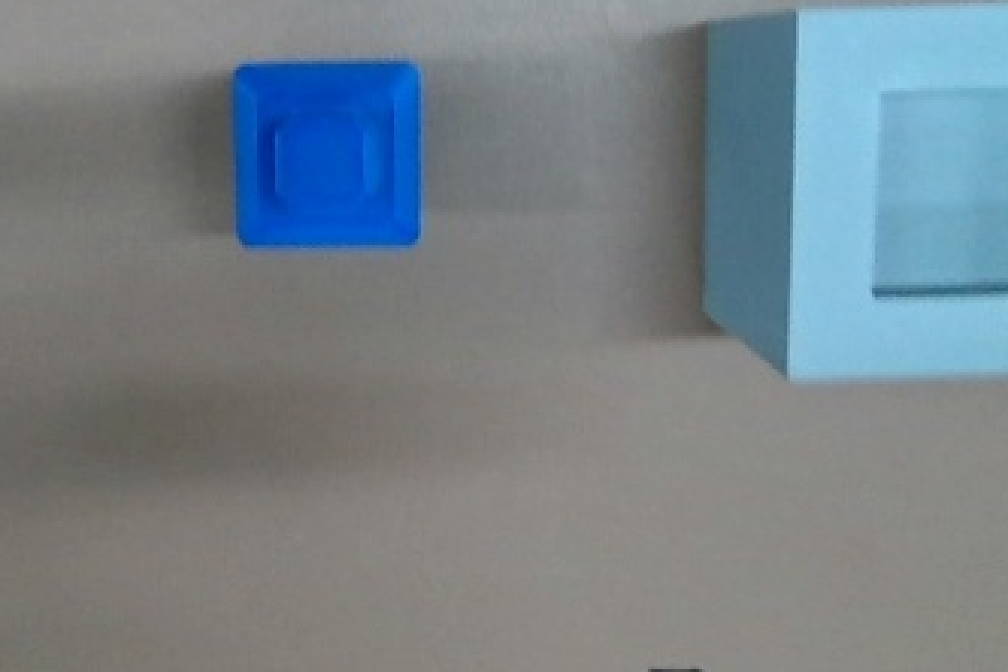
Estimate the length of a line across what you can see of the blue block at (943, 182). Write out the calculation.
True span ≈ 8.8 cm
Edge pixels: (938, 8), (949, 374)
Span in the image = √((949 - 938)² + (374 - 8)²) = 366 px
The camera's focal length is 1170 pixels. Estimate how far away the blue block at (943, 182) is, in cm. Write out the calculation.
Distance from the camera = focal length · true span / span in the image = 1170 · 8.8 / 366 = 28.1 cm
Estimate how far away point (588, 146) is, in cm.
35.3
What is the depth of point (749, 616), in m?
0.375
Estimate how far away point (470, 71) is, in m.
0.349
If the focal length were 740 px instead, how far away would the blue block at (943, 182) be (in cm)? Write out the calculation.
Distance from the camera = focal length · true span / span in the image = 740 · 8.8 / 366 = 17.8 cm
